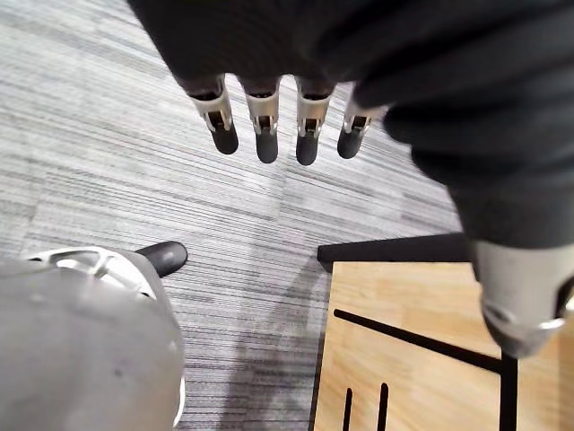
Compute the depth of the spot at (430,214) in camera coordinates.
=> Roughly 104.9 cm from the viewpoint.
Estimate the distance that separates the spot at (538,292) and the grey floor at (134,162).
=> Close to 73.2 cm.
In this picture, how far from the camera is the spot at (42,356)?
=> It's roughly 16.9 cm from the lens.
Now determine: the grey floor at (134,162) or the spot at (538,292), which is farther from the camera?
=> The grey floor at (134,162) is deeper.
How far does the spot at (291,49) lie from the point of view of this shot?
=> It's roughly 7.8 cm from the lens.
What's the depth to the spot at (225,141)?
=> Its depth is about 16.8 cm.
